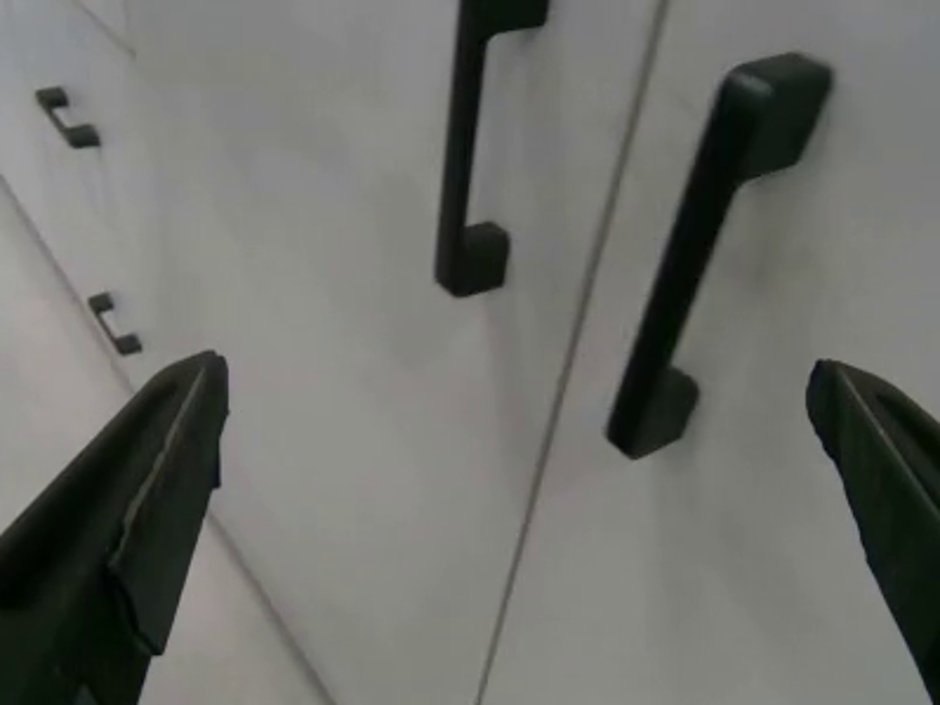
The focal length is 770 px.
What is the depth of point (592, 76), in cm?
18.8
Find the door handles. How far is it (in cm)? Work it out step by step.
Position in the image: (705, 246)
Endpoints: (620, 448), (788, 56)
Size in pixels = sqrt((788 - 620)^2 + (448 - 56)^2) = 426 px
Real size ≈ 9.3 cm
Distance = focal length * real size / size in pixels = 770 * 9.3 / 426 = 16.8 cm
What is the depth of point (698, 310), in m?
0.186
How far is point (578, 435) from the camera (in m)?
0.236
